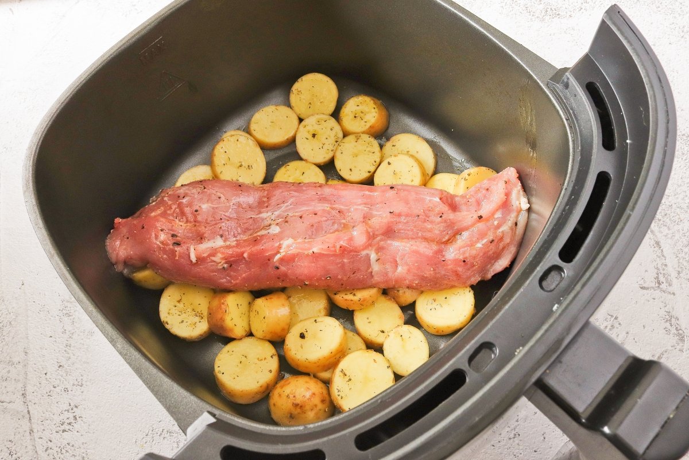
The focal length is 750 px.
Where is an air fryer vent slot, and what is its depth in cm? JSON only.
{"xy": [412, 411], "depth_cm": 36.1}
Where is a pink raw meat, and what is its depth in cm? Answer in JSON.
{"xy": [323, 233], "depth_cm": 45.5}
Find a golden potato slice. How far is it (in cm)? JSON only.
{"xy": [247, 370], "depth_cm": 44.7}
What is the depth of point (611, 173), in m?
0.39
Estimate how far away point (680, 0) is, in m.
0.57
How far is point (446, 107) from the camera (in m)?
0.52
